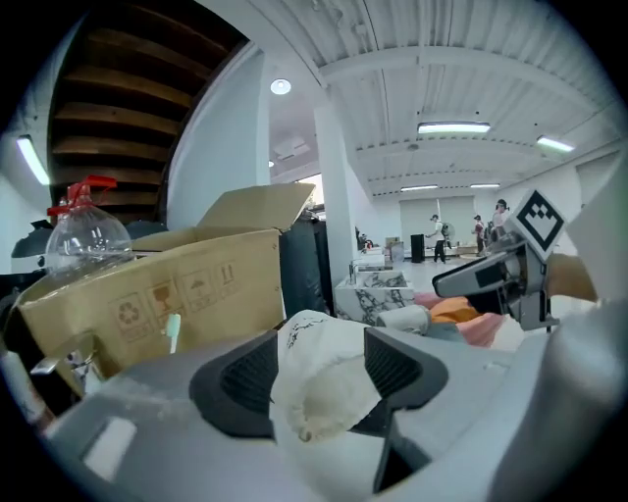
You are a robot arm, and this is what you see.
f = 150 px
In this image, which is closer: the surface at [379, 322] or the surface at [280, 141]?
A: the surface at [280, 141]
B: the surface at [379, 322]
B
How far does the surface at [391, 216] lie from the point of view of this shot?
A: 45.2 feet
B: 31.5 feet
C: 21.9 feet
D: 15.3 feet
D
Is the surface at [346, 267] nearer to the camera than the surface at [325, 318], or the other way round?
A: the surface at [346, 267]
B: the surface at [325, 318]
B
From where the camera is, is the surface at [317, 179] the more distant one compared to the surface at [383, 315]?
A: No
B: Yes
B
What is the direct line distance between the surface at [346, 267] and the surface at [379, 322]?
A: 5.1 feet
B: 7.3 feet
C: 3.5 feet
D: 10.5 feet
C
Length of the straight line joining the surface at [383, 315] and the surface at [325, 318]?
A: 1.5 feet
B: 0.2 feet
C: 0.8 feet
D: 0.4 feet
D
